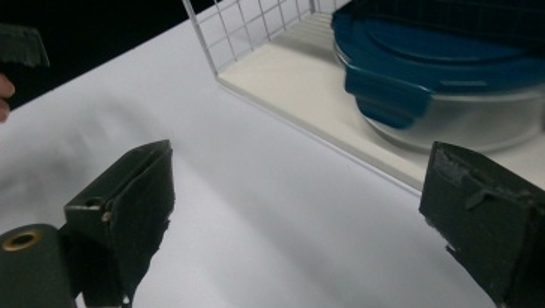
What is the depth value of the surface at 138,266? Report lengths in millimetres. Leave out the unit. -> 74
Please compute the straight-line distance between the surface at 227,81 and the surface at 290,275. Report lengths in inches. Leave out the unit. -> 8.2
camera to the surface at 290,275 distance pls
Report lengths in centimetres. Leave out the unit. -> 19.2
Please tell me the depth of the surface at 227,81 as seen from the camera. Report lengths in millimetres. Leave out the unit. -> 332
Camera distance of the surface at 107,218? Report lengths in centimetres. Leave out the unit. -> 6.2
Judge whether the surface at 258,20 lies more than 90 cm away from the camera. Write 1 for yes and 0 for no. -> 0
